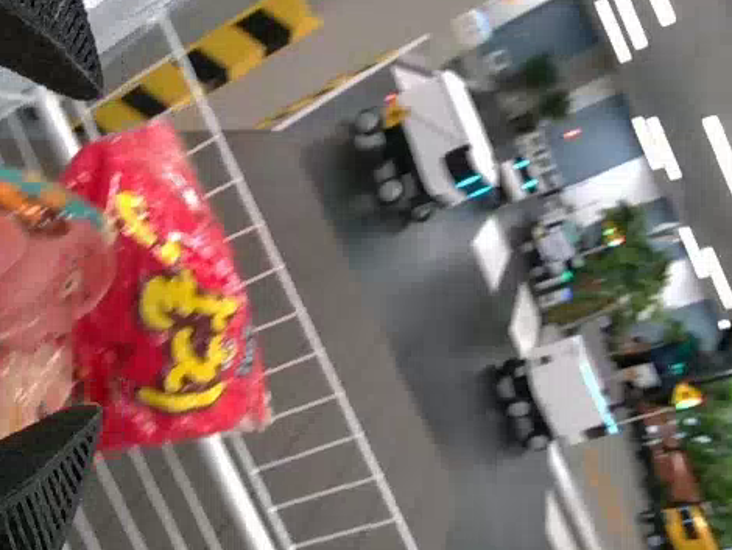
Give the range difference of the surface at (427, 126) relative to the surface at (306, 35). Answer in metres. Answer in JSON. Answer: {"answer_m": 2.34}
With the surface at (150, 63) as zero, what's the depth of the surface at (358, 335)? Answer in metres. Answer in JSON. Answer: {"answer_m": -0.38}
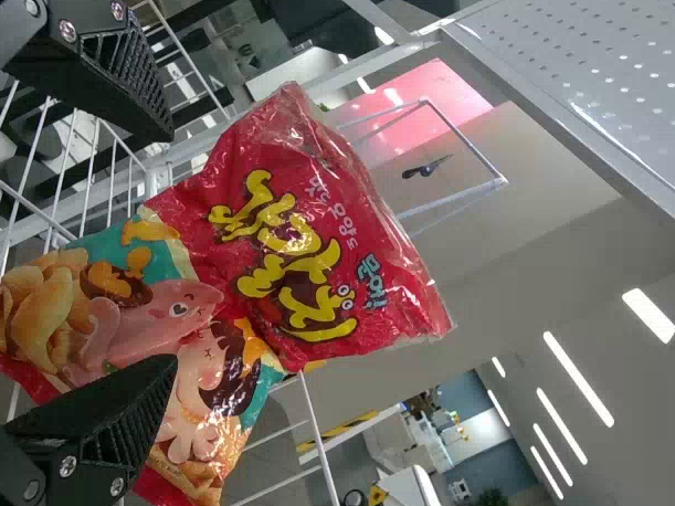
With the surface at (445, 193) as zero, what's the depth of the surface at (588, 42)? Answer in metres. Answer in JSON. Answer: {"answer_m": -1.27}
